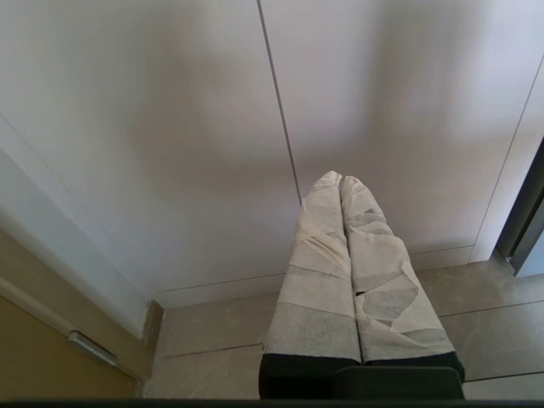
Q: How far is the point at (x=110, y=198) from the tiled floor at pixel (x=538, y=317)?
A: Approx. 109.4 cm
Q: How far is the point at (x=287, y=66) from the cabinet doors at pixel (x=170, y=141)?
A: Approx. 24.6 cm
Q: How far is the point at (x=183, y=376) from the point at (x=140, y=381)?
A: Approx. 10.3 cm
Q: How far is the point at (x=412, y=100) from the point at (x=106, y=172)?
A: Approx. 56.9 cm
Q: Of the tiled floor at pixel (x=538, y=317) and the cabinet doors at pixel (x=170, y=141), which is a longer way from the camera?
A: The tiled floor
